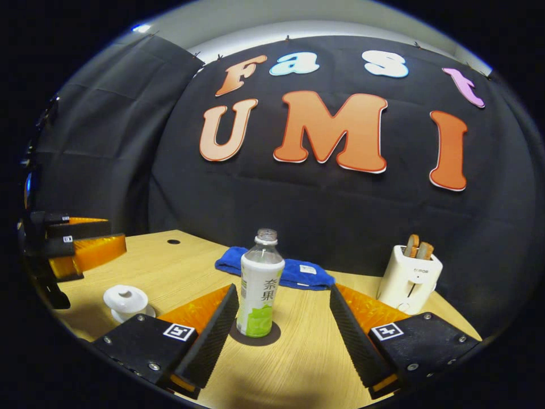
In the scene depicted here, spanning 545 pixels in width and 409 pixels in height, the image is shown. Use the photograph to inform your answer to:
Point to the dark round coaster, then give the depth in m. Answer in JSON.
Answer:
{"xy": [258, 341], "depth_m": 0.232}

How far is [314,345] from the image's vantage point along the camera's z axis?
225 millimetres

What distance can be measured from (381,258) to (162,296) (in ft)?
2.109

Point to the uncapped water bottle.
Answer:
(259, 284)

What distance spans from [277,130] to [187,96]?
30.97 inches

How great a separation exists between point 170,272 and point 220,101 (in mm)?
867

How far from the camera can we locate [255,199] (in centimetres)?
65.4

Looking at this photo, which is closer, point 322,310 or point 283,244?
point 322,310

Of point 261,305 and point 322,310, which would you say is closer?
point 261,305

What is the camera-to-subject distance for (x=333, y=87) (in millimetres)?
537

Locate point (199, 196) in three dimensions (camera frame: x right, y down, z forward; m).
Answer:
(-0.325, -0.043, 0.763)

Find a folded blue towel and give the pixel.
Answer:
(298, 276)

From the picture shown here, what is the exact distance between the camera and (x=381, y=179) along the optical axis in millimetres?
481

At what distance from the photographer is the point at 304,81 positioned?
0.585m

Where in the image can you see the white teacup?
(126, 303)

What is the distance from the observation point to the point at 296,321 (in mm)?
310

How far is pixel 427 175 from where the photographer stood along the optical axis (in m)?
0.418

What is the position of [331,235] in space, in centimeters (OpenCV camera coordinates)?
(19.2, 11.4, 55.9)

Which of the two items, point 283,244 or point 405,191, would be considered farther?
point 283,244

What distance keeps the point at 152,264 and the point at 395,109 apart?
0.995 metres

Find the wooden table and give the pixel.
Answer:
(292,363)

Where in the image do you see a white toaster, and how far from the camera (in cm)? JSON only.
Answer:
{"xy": [409, 277], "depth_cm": 28.2}

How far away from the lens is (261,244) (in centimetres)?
23.3
